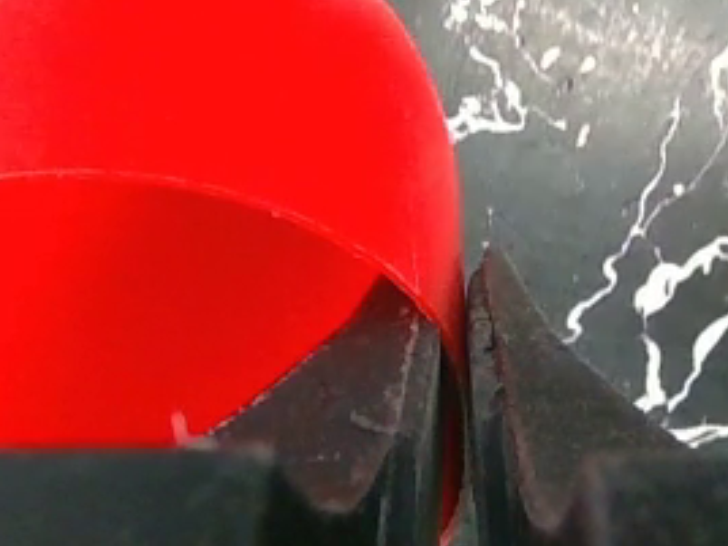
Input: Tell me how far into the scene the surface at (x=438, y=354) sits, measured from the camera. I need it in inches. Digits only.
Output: 4.2
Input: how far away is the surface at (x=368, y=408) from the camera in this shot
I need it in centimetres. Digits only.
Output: 9.0
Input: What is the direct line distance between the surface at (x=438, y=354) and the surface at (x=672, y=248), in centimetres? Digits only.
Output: 25.5
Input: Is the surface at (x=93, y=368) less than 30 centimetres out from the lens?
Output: Yep.
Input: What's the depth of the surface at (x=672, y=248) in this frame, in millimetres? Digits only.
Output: 344
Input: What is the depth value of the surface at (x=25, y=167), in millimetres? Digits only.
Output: 108
